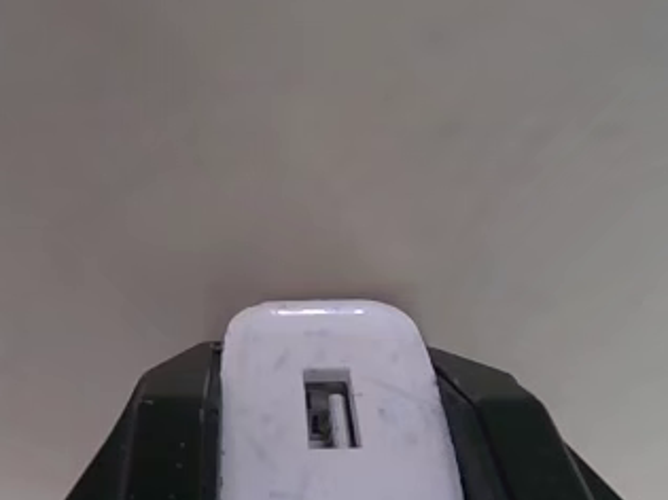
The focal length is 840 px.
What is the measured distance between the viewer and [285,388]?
8.6cm

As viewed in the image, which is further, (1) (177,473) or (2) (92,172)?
(2) (92,172)

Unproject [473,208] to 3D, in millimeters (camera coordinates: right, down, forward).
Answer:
(16, -5, 98)

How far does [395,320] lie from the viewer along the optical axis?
3.88 inches

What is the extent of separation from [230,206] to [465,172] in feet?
0.087

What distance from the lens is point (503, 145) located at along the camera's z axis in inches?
3.74

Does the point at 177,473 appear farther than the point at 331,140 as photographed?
No

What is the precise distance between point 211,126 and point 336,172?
15 mm

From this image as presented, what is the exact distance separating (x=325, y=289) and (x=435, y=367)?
16 mm

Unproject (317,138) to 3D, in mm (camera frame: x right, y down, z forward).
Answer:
(-2, -12, 92)

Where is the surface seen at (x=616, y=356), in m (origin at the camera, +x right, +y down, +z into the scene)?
(0.037, 0.014, 0.113)

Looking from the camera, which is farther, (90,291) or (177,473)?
(90,291)

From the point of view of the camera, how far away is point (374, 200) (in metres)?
0.096

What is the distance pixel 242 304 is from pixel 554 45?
0.148 ft

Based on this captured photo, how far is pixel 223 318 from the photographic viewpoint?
0.336 feet

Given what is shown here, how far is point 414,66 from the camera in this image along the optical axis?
90 millimetres

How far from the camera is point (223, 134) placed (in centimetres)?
9.1

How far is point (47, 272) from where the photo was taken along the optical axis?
9.9cm

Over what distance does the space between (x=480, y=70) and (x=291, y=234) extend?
2.7 cm

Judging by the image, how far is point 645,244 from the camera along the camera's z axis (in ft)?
0.340

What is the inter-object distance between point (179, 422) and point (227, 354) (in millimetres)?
16
